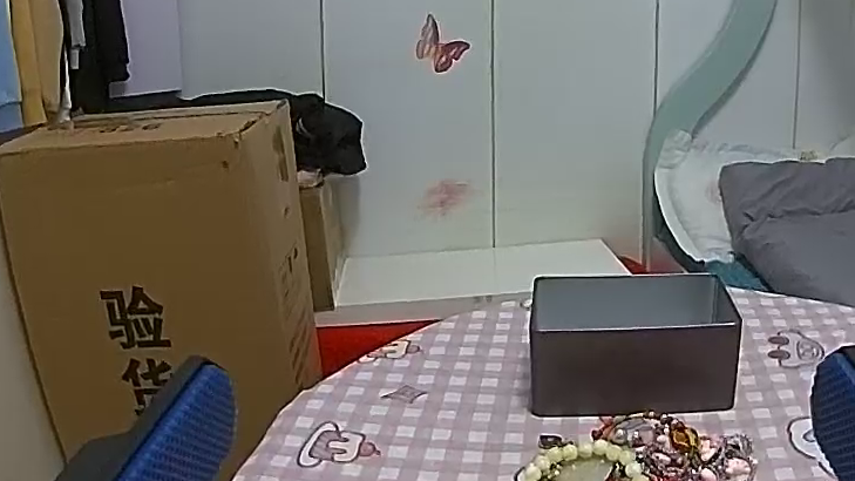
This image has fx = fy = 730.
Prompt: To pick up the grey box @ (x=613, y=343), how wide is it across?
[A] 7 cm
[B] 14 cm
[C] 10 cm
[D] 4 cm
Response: [B]

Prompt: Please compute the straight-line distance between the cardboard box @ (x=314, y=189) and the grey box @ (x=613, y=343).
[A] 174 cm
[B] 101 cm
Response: [B]

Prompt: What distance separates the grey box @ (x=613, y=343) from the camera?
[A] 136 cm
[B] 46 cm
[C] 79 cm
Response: [B]

